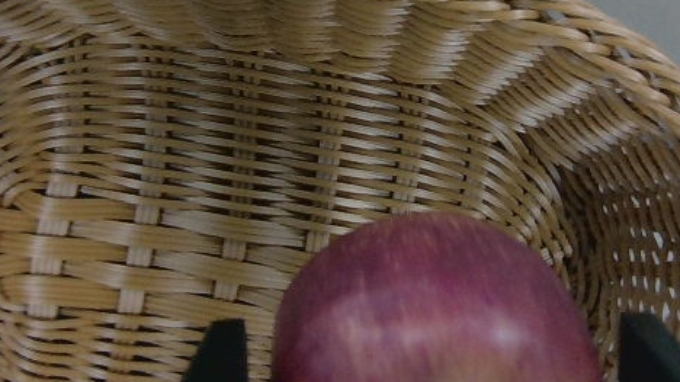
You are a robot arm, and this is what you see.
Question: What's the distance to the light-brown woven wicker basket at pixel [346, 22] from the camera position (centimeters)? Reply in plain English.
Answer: It's roughly 22.9cm from the lens.

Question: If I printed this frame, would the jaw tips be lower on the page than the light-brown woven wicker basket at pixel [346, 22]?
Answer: Yes.

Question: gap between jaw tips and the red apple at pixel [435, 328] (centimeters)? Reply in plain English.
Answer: roughly 2.5cm

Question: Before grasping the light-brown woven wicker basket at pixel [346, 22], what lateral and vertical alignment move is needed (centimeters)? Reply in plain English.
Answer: Adjust 2.3cm left and 7.4cm up.

